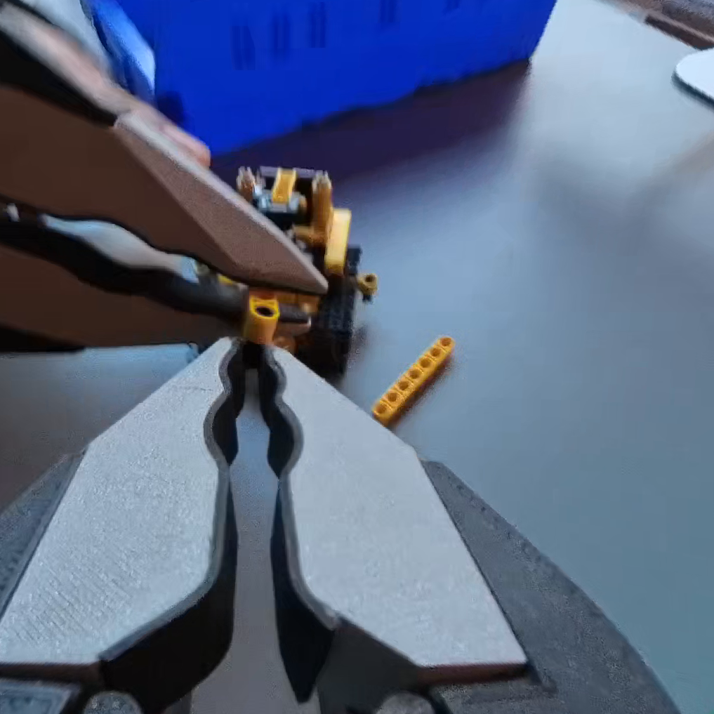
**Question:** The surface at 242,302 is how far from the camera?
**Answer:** 150 millimeters

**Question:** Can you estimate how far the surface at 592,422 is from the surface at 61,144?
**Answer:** 222 millimeters

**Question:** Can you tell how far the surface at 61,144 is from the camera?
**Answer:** 126 millimeters

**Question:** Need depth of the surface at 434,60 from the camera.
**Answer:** 411 millimeters

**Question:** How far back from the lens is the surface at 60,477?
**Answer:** 83 millimeters

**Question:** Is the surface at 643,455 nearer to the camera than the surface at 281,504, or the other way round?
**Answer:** the surface at 281,504

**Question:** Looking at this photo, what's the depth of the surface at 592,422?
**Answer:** 255 millimeters

